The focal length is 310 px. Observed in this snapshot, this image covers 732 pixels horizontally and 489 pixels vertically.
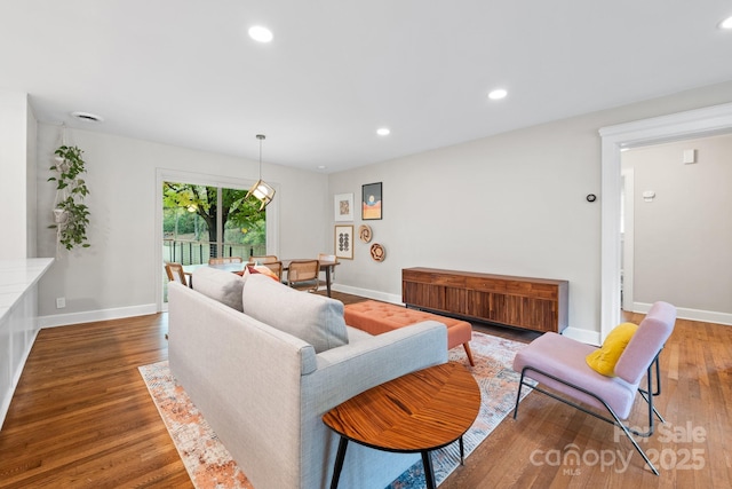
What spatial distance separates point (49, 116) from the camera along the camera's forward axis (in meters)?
3.53

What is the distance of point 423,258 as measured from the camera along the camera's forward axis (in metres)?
5.06

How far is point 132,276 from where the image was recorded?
436 centimetres

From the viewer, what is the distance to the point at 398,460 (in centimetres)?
147

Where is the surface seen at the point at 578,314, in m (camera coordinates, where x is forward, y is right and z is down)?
(3.55, 2.40, 0.79)

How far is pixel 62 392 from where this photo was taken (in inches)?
91.0

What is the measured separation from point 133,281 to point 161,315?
61cm

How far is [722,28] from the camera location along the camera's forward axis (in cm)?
203

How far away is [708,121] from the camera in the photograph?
2.78 meters

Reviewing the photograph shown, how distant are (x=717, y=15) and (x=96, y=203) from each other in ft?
20.1

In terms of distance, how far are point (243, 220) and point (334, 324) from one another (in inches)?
188

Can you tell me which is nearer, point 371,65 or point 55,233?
point 371,65

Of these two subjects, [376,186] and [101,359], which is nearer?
[101,359]

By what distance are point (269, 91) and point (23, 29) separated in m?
1.60

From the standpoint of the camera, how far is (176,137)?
169 inches

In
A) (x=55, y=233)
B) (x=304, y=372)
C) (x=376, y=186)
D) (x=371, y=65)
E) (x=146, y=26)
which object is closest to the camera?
(x=304, y=372)

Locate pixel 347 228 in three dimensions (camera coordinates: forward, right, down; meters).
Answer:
(6.37, -0.38, -0.33)

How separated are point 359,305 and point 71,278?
12.1ft

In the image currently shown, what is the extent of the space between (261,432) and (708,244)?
5714 mm

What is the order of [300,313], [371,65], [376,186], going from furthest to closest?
1. [376,186]
2. [371,65]
3. [300,313]

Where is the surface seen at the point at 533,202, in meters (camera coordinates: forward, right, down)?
(3.86, 2.06, -0.52)

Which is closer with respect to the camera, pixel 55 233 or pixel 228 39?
pixel 228 39

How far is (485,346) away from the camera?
10.8 feet
